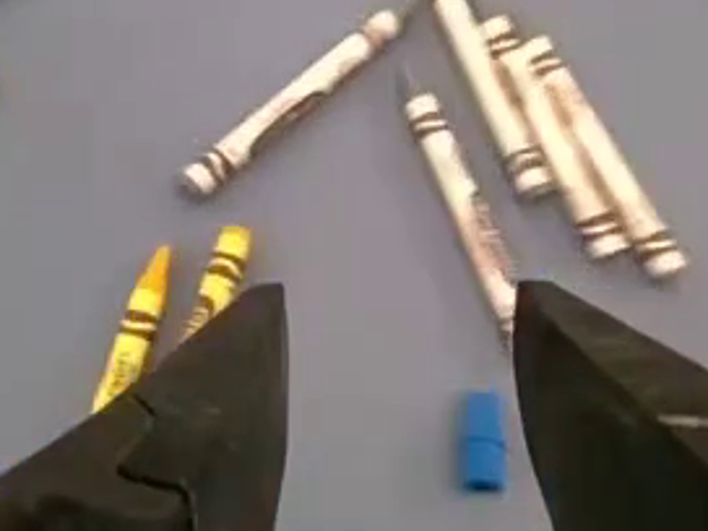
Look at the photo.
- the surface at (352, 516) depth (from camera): 206 mm.
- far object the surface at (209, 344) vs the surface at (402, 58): The surface at (402, 58).
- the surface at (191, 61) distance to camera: 239 mm.
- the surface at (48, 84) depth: 232 mm.
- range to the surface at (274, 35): 244 mm.
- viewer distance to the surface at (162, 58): 238 mm.
